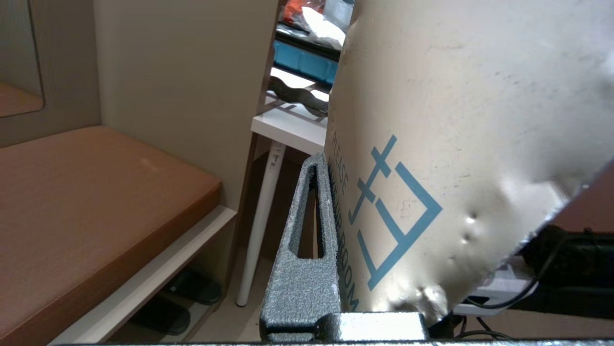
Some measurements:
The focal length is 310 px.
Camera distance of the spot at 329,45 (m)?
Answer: 1.07 meters
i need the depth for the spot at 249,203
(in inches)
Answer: 38 inches
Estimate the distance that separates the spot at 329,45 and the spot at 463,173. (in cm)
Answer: 110 centimeters
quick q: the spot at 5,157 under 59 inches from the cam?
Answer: Yes
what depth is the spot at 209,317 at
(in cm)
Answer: 101 centimeters
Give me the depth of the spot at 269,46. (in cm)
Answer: 67 centimeters
